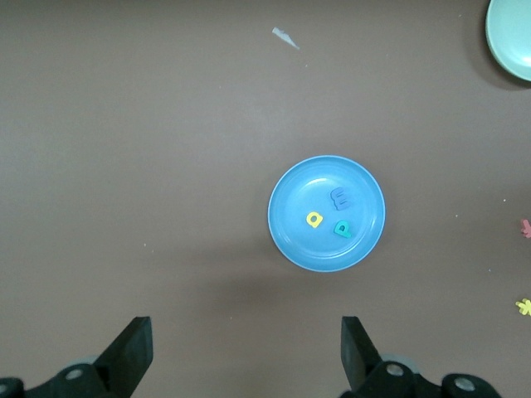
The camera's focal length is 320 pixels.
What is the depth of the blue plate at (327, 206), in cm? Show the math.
Real size ~ 19.6 cm
Opposite edges: (268, 213), (384, 213)
Size in pixels = 384 - 268 = 116 px
Distance from the camera = focal length * real size / size in pixels = 320 * 19.6 / 116 = 54.1 cm
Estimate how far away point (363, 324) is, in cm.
58.5
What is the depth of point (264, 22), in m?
0.534
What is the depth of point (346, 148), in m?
0.555
